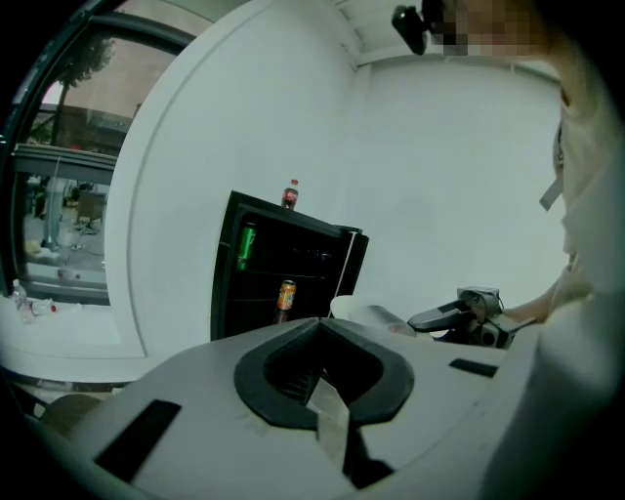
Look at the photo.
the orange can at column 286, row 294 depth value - 22.0 inches
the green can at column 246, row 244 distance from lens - 16.1 inches
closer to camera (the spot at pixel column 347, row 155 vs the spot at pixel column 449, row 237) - The spot at pixel column 449, row 237
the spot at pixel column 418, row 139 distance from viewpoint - 25.1 inches
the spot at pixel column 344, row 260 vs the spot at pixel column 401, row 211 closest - The spot at pixel column 344, row 260
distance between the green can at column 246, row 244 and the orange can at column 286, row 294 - 10.2 inches
